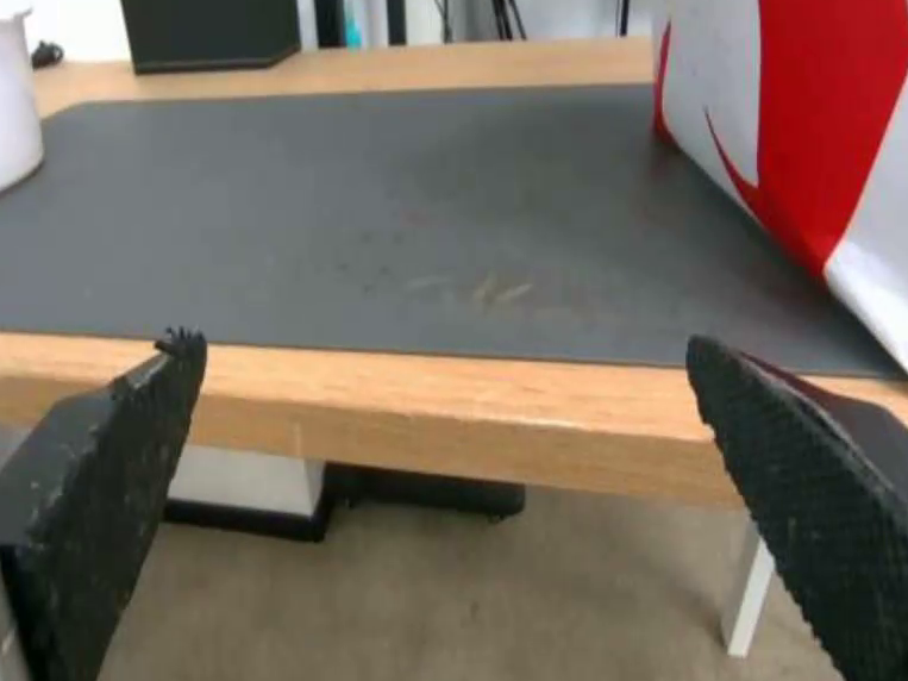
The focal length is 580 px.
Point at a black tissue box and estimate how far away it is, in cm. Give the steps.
Location: (195, 17)
Edge pixels: (125, 25), (296, 9)
Apparent span = √((296 − 125)² + (25 − 9)²) = 172 px
Actual span ≈ 22.5 cm
Depth = focal length × actual span / apparent span = 580 × 22.5 / 172 = 75.9 cm
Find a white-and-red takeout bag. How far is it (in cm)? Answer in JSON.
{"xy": [814, 41], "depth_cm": 20.5}
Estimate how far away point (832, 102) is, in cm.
20.2
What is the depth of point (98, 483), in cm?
8.5
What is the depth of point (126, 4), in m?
0.758
